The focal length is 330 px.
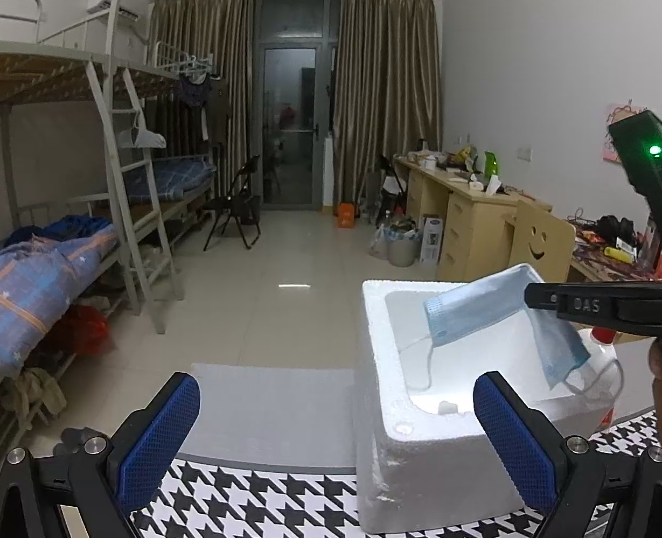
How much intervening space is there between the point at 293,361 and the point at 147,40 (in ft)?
12.450

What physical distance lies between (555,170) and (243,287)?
6.908ft

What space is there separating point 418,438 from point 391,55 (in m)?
3.759

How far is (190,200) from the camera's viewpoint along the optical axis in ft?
8.863

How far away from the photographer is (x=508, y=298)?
0.726 feet

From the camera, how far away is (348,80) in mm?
3122

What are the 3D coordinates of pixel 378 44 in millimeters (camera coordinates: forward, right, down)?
(2937, 496, -2399)

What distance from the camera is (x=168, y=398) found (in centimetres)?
8.6

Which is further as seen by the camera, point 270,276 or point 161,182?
point 161,182

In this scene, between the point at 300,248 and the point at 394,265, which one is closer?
the point at 394,265

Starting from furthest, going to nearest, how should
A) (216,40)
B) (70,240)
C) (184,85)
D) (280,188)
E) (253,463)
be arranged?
(280,188) > (216,40) > (184,85) > (70,240) > (253,463)

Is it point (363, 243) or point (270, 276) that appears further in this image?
point (363, 243)

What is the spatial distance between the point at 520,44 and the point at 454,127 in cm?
132.9

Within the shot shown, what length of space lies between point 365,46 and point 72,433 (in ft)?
12.848

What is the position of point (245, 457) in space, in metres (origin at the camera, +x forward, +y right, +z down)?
(0.290, -0.087, 0.191)

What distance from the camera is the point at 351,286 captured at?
2.215 m

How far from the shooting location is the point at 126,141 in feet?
4.823

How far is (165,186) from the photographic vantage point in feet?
8.608

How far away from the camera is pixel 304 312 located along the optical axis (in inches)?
75.43

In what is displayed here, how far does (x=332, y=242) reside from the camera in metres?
2.961

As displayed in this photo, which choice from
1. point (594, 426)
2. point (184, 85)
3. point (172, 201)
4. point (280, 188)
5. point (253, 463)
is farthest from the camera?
point (280, 188)

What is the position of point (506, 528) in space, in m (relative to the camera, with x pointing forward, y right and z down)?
(0.205, 0.163, 0.240)

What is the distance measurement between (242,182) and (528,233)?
109.76 inches
